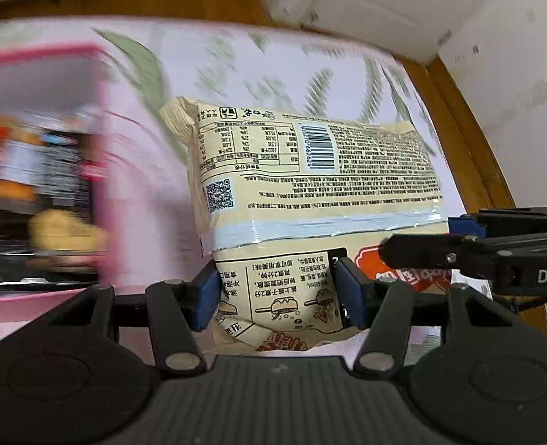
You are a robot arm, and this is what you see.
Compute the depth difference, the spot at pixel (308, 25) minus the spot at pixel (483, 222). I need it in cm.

About 107.2 cm further away.

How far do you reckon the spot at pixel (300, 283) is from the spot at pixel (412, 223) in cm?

~8.7 cm

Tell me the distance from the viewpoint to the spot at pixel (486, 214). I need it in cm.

Maybe 22.0 cm.

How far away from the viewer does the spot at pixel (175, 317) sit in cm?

Somewhere near 8.2 cm.

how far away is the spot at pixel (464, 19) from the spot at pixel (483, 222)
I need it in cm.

They're about 173.1 cm apart.

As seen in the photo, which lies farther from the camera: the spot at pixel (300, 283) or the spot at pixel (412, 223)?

The more distant is the spot at pixel (412, 223).

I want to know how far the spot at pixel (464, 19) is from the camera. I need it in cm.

Looks like 129.3 cm.

